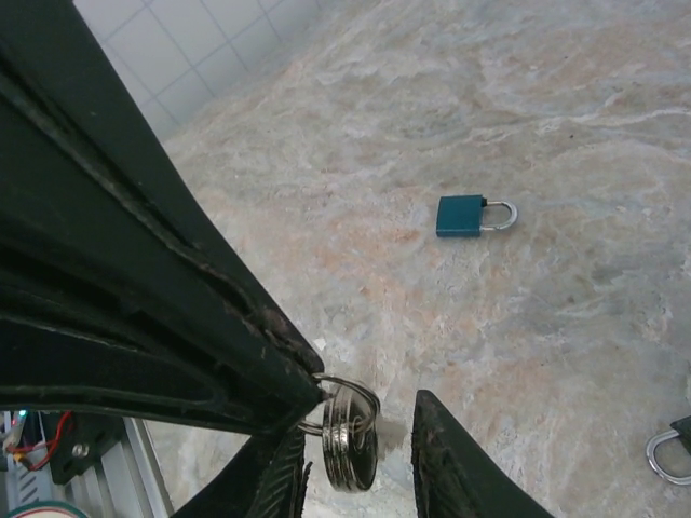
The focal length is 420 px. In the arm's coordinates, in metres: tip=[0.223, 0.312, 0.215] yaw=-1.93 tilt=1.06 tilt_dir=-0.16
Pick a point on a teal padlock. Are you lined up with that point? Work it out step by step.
Teal padlock: at (470, 214)
Spot straight below the gripper: (358, 413)
Offset right in the image ≈ 0.028 m
Offset up in the image ≈ 0.192 m
Image right, in the arm's axes = (cos(yaw), sin(yaw)) = (cos(-1.93), sin(-1.93)) = (-0.352, -0.936)
Image up, in the arm's axes = (-sin(yaw), cos(yaw)) = (0.936, -0.352)
Move = offset right × image right + offset up × image up = 0.028 × (-0.352, -0.936) + 0.192 × (0.936, -0.352) = (0.170, -0.094) m
Goal = tip + move = (0.223, 0.312) + (0.170, -0.094) = (0.393, 0.218) m
Distance to move = √(0.170² + (-0.094)²) = 0.194 m
Lined up (within 0.02 m)? 0.194 ≥ 0.02, so no
